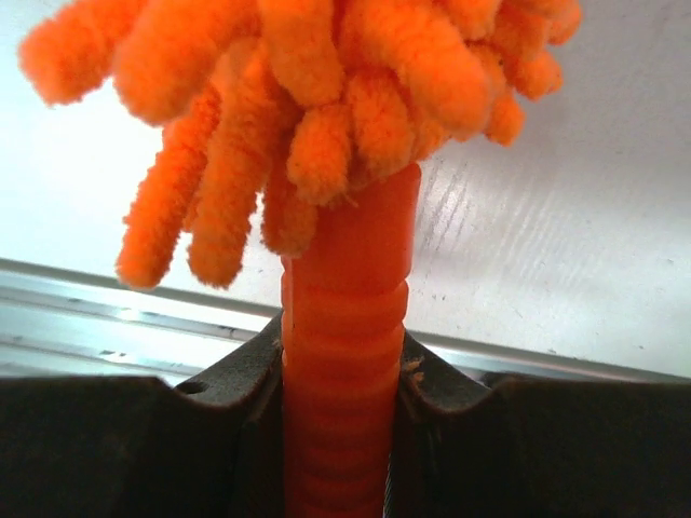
Input: If I'm looking through this camera, how far away is the spot at (276,237)? Report lengths in mm. Roughly is fine. Write numbers in words.
Output: sixty-eight millimetres
Input: So is the spot at (267,488) further from the camera than 34 millimetres, would you say?
Output: yes
Input: In this picture, how far from the camera is the spot at (475,144)? Report lengths in mm. Roughly is fine. Write numbers in words.
Output: one hundred fifty millimetres
